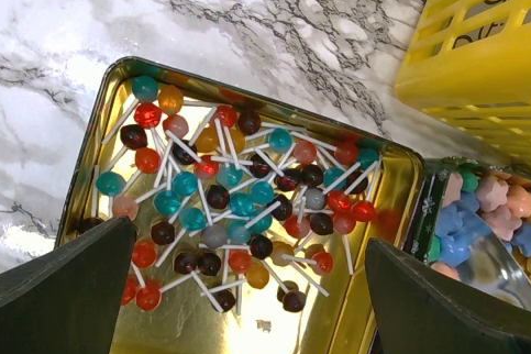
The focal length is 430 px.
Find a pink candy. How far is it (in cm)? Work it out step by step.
Pixel: (493, 190)
Opposite edges: (477, 199), (507, 184)
Apparent size = √((507 - 477)² + (199 - 184)²) = 34 px
Actual size ≈ 2.2 cm
Distance from the camera = focal length · actual size / apparent size = 430 · 2.2 / 34 = 27.8 cm
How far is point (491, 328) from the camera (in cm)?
7.5
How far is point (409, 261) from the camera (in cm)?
11.9
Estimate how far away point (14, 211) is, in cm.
23.8
